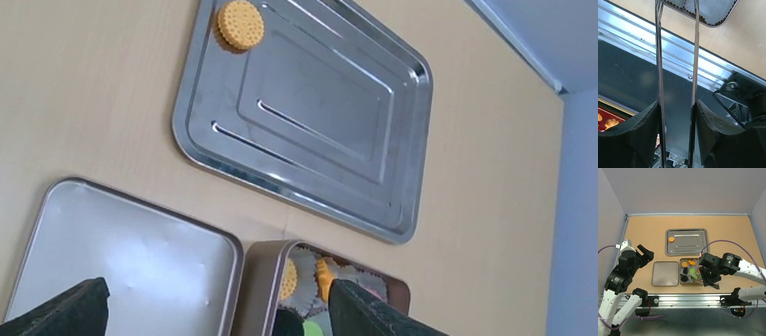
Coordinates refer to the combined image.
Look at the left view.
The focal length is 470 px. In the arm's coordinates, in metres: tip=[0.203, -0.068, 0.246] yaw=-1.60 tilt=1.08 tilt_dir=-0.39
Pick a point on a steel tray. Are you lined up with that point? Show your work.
Steel tray: at (329, 99)
Going straight down, the gripper lands at: (55, 282)
Offset right in the image ≈ 0.289 m
Offset up in the image ≈ 0.199 m
Image right, in the arm's axes = (cos(yaw), sin(yaw)) = (cos(-1.60), sin(-1.60)) = (-0.029, -1.000)
Image up, in the arm's axes = (-sin(yaw), cos(yaw)) = (1.000, -0.029)
Move = offset right × image right + offset up × image up = 0.289 × (-0.029, -1.000) + 0.199 × (1.000, -0.029) = (0.191, -0.295) m
Target = tip + move = (0.203, -0.068) + (0.191, -0.295) = (0.394, -0.363) m
Distance to move = √(0.191² + (-0.295)²) = 0.351 m
Lined up (within 0.02 m)? 0.351 ≥ 0.02, so no
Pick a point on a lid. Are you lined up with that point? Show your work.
Lid: at (126, 302)
Going straight down, the gripper lands at: (55, 282)
Offset right in the image ≈ 0.056 m
Offset up in the image ≈ -0.017 m
Image right, in the arm's axes = (cos(yaw), sin(yaw)) = (cos(-1.60), sin(-1.60)) = (-0.029, -1.000)
Image up, in the arm's axes = (-sin(yaw), cos(yaw)) = (1.000, -0.029)
Move = offset right × image right + offset up × image up = 0.056 × (-0.029, -1.000) + (-0.017) × (1.000, -0.029) = (-0.019, -0.056) m
Target = tip + move = (0.203, -0.068) + (-0.019, -0.056) = (0.184, -0.124) m
Distance to move = √((-0.019)² + (-0.056)²) = 0.059 m
Lined up (within 0.02 m)? 0.059 ≥ 0.02, so no
